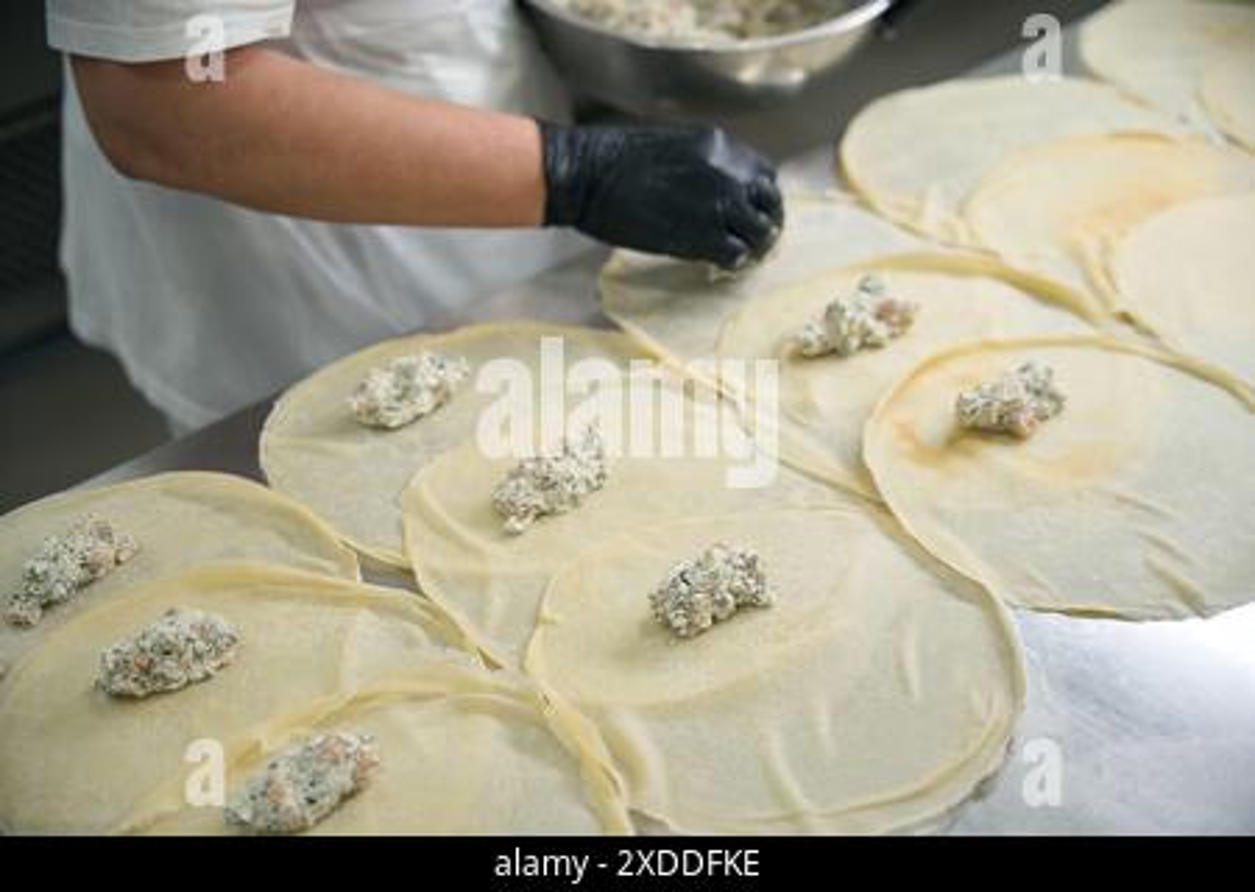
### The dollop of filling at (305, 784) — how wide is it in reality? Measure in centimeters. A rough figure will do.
About 3 centimeters.

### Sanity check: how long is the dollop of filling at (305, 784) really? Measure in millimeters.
About 71 millimeters.

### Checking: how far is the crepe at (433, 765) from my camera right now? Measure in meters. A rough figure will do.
About 0.99 meters.

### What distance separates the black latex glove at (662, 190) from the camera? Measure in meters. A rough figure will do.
About 1.22 meters.

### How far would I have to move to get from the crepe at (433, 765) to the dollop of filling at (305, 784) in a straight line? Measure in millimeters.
About 57 millimeters.

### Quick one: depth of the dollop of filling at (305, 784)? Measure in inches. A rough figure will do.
About 38 inches.

